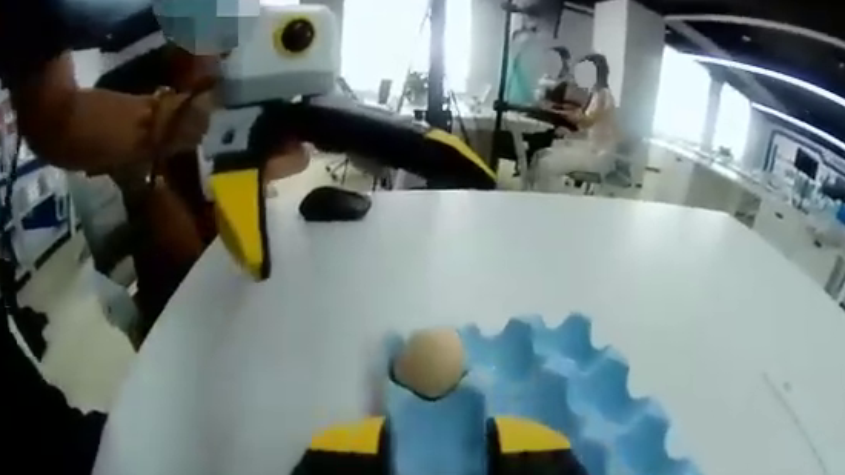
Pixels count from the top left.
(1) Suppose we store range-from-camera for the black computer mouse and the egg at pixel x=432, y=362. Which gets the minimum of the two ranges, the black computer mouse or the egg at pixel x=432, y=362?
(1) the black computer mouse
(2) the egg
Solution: 2
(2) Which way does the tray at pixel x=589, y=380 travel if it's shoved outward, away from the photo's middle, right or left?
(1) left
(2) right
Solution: 2
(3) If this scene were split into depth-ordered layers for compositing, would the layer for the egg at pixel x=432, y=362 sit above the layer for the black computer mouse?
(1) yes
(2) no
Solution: 1
